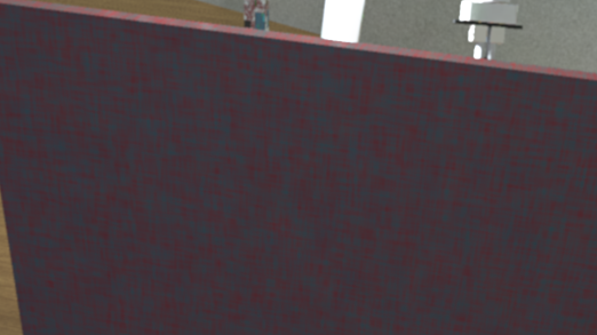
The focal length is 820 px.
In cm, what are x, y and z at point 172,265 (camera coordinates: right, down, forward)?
(-16.3, 12.7, 108.8)

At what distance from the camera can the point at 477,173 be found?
0.909 m

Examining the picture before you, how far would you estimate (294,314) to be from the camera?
3.529ft

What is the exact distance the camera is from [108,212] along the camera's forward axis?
3.518 ft

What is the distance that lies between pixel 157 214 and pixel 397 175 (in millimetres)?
317

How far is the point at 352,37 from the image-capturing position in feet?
5.325

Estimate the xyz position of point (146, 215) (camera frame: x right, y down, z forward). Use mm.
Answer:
(-191, 60, 1059)

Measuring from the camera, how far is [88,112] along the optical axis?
100.5cm

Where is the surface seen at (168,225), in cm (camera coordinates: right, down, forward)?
(-16.4, 7.3, 105.8)

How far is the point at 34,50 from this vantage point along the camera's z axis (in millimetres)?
983

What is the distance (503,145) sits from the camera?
0.885 metres

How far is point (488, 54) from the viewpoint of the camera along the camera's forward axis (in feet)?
4.376

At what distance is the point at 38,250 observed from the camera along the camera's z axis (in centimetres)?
113.6
